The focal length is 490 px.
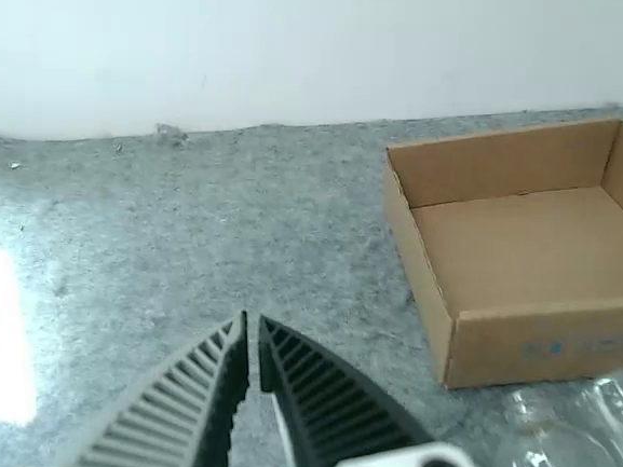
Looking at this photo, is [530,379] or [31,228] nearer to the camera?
[530,379]

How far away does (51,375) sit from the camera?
331 mm

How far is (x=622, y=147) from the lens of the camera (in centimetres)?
39.2

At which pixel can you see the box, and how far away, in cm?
(516, 250), 38.6 cm

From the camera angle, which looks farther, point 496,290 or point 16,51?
point 16,51

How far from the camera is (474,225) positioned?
1.348 ft

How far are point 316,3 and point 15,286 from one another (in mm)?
394

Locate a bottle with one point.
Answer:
(571,440)

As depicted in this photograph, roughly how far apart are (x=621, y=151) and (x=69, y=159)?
21.59 inches

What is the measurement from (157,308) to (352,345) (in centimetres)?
15.3

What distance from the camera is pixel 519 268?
37.2cm

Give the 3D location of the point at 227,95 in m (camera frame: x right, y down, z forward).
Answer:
(-0.101, -0.166, 0.587)

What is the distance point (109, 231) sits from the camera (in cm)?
45.6

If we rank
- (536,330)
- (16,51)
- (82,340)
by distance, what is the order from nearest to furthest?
1. (536,330)
2. (82,340)
3. (16,51)

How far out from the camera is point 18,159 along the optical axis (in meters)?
0.567

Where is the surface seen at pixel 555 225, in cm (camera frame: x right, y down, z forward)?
(19.7, -0.6, 40.0)

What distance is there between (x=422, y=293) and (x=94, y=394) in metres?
0.225

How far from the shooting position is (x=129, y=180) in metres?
0.520

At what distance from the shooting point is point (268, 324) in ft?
0.418
